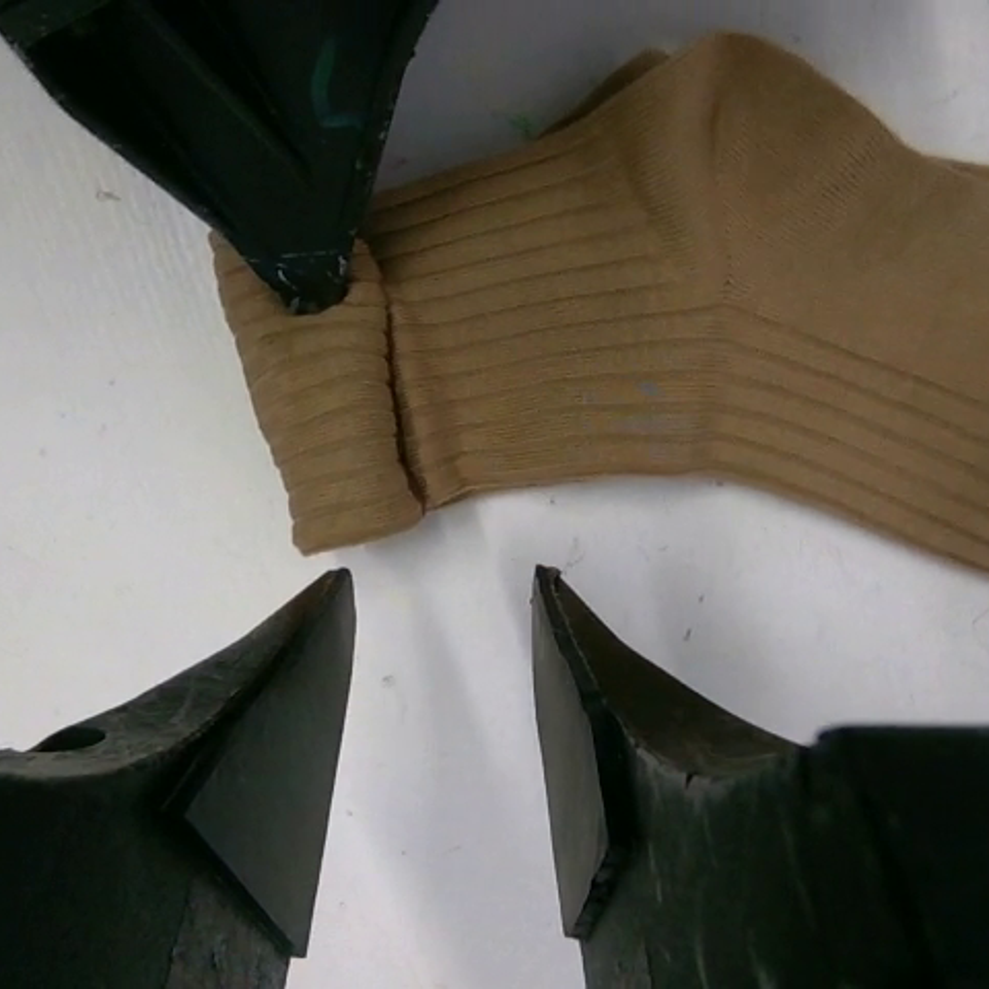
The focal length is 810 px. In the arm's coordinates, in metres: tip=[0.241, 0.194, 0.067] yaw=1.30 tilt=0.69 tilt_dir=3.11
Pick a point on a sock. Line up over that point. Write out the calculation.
Sock: at (720, 310)
Where the gripper would land: (494, 517)
Error right in the image ≈ 0.051 m
Error up in the image ≈ 0.051 m
Image right, in the arm's axes = (cos(yaw), sin(yaw)) = (cos(1.30), sin(1.30)) = (0.267, 0.964)
Image up, in the arm's axes = (-sin(yaw), cos(yaw)) = (-0.964, 0.267)
Move = error right × image right + error up × image up = 0.051 × (0.267, 0.964) + 0.051 × (-0.964, 0.267) = (-0.036, 0.063) m
Target = tip + move = (0.241, 0.194) + (-0.036, 0.063) = (0.205, 0.257) m
Length of the move = √((-0.036)² + 0.063²) = 0.073 m
Lined up to begin with (within 0.02 m)? 0.073 ≥ 0.02, so no
